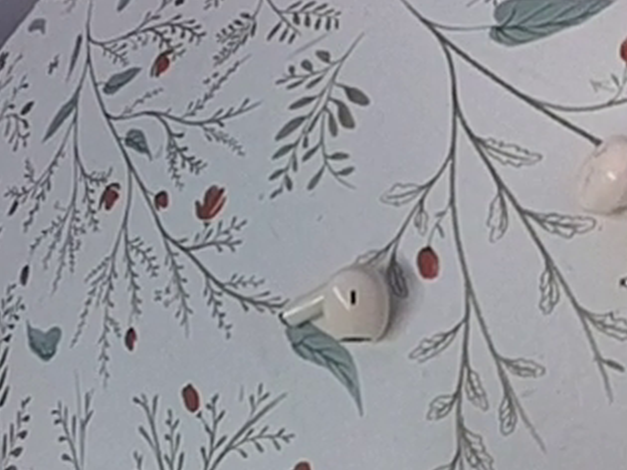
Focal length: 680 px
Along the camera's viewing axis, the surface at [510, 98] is 16.0 centimetres out.
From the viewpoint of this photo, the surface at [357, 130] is 18.5 centimetres away.
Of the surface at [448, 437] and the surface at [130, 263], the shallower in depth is the surface at [448, 437].
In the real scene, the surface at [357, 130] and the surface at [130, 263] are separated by 9.1 centimetres, point to point.
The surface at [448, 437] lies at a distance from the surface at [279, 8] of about 15.7 centimetres.
